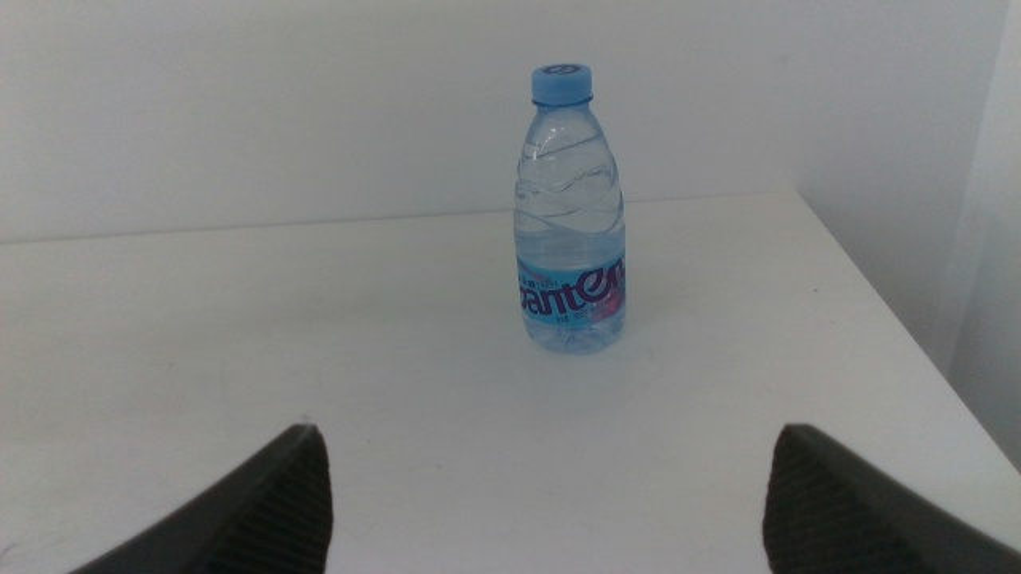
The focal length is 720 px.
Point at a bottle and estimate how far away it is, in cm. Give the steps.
Pixel: (568, 206)
Endpoints: (569, 64), (569, 353)
Apparent size = 353 - 64 = 289 px
True size ≈ 16.5 cm
Distance from the camera = focal length · true size / apparent size = 720 · 16.5 / 289 = 41.1 cm
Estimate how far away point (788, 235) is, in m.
0.561
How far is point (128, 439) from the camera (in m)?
0.404
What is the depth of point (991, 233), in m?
0.605
